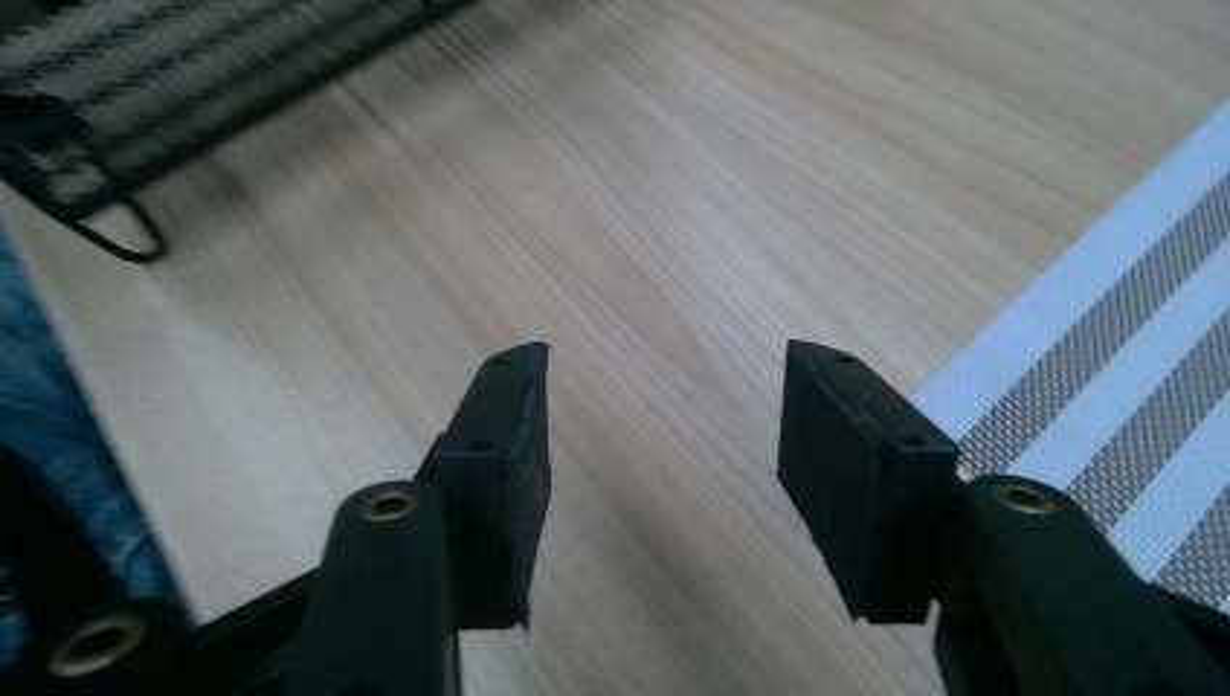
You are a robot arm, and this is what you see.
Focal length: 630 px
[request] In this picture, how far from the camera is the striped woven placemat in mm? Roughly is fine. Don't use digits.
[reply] one hundred fifty-three millimetres
